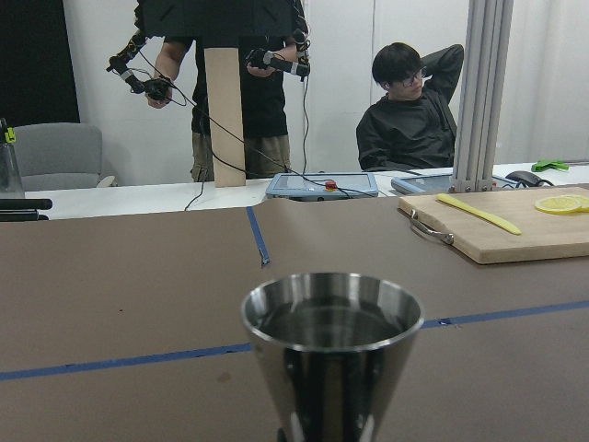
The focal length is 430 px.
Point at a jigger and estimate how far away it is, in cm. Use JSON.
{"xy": [326, 356], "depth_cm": 15.6}
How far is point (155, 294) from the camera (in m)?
0.429
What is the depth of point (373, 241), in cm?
55.2
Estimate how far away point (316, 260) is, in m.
0.501
